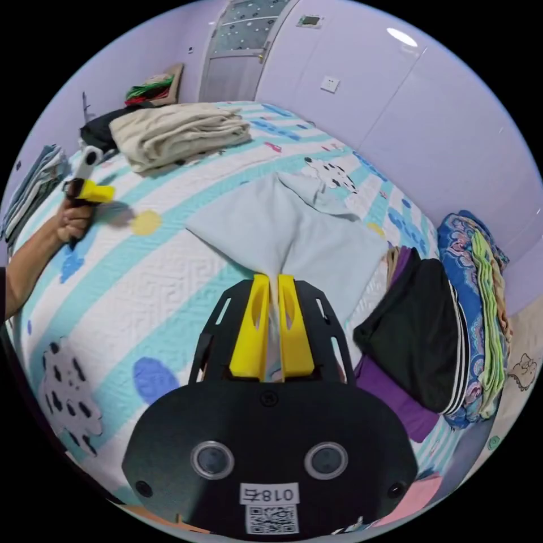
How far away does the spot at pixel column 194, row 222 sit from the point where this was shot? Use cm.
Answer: ~22.6 centimetres
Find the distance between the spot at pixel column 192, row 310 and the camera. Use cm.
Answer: ~18.8 centimetres
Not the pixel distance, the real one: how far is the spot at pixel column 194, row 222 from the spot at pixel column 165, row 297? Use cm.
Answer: ~12.3 centimetres
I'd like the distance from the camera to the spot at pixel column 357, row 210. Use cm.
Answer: ~40.2 centimetres
